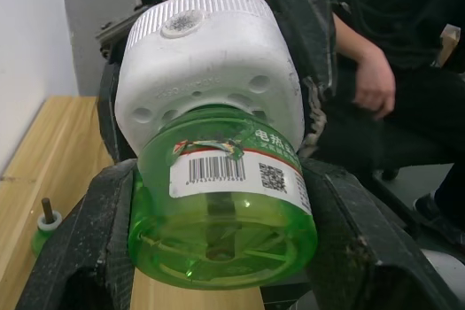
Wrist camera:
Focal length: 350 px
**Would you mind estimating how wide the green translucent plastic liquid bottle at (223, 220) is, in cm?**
3.6cm.

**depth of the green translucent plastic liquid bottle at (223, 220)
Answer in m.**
0.063m.

